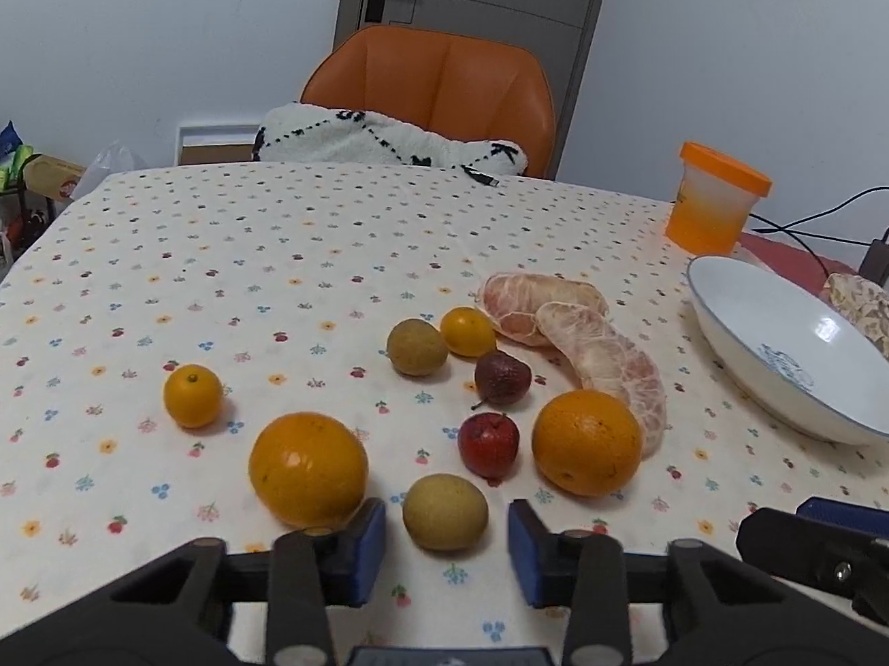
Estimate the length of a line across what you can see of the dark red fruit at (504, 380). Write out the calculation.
Physical size ≈ 2.5 cm
Endpoints: (475, 371), (529, 389)
Size in the image = √((529 − 475)² + (389 − 371)²) = 57 px
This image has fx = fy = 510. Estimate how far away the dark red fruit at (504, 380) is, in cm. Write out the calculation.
Distance from the camera = focal length × physical size / size in the image = 510 × 2.5 / 57 = 22.4 cm
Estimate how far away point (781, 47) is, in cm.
76.8
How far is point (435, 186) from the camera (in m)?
0.451
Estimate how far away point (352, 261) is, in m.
0.308
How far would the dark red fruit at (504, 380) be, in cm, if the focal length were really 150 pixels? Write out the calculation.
Distance from the camera = focal length × physical size / size in the image = 150 × 2.5 / 57 = 6.6 cm
